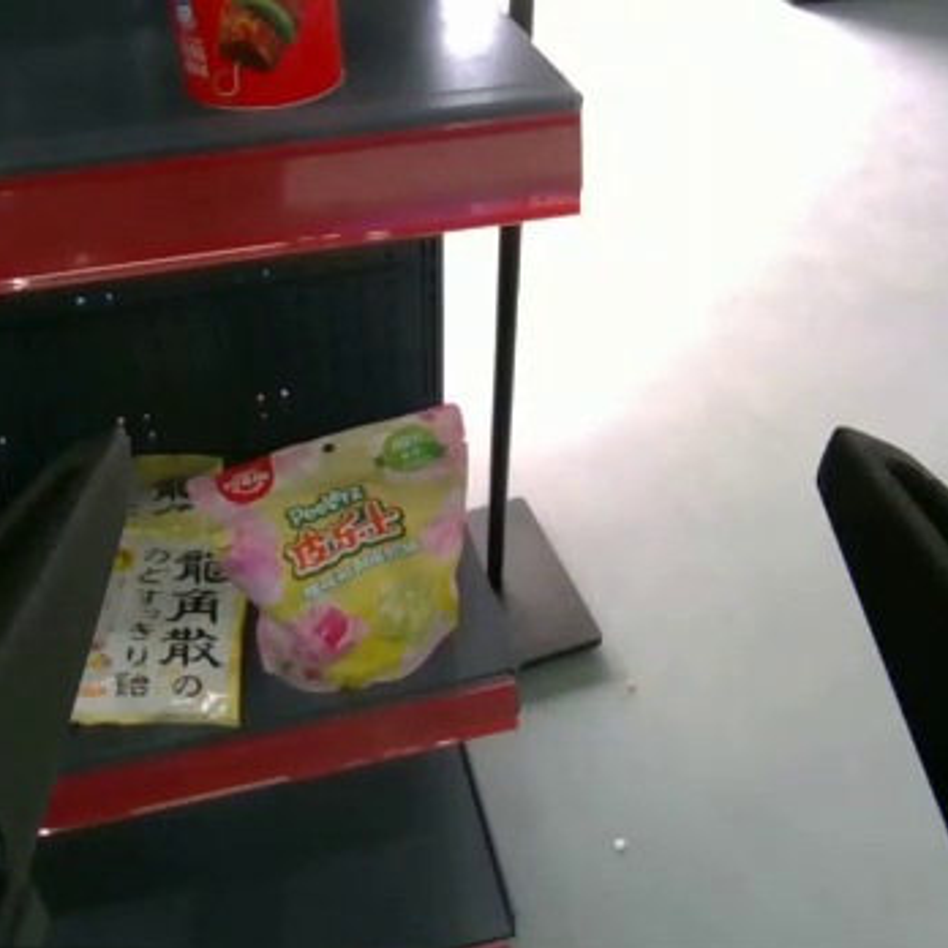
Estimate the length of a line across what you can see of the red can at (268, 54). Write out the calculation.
Real size ≈ 6.2 cm
Opposite edges: (181, 54), (341, 54)
Size in the image = 341 − 181 = 160 px
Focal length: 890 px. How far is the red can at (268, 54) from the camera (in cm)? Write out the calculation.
Depth = focal length × real size ÷ size in the image = 890 × 6.2 ÷ 160 = 34.5 cm
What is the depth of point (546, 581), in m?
1.380
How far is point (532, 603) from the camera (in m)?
1.356
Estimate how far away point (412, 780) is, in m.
1.040
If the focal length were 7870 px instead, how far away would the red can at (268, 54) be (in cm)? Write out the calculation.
Depth = focal length × real size ÷ size in the image = 7870 × 6.2 ÷ 160 = 305.0 cm
